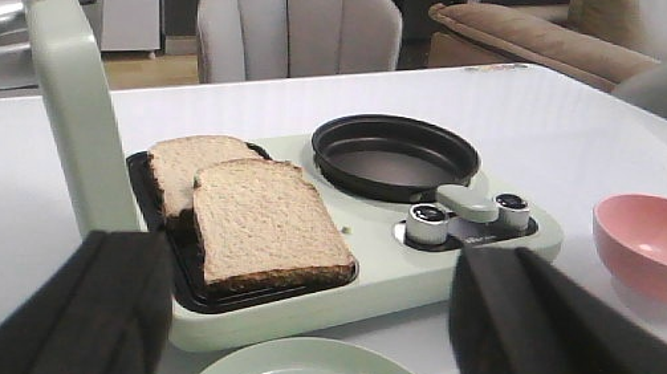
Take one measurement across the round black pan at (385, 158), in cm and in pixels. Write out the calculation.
True size ≈ 16.1 cm
Opposite edges: (313, 149), (477, 169)
Size in pixels = √((477 − 313)² + (169 − 149)²) = 165 px
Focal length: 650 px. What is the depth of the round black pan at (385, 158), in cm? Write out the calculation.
Depth = focal length × true size / size in pixels = 650 × 16.1 / 165 = 63.4 cm
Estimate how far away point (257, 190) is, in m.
0.519
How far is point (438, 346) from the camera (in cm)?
49.7
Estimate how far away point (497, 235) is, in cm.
53.8
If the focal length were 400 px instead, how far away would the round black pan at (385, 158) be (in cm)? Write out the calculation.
Depth = focal length × true size / size in pixels = 400 × 16.1 / 165 = 39.0 cm
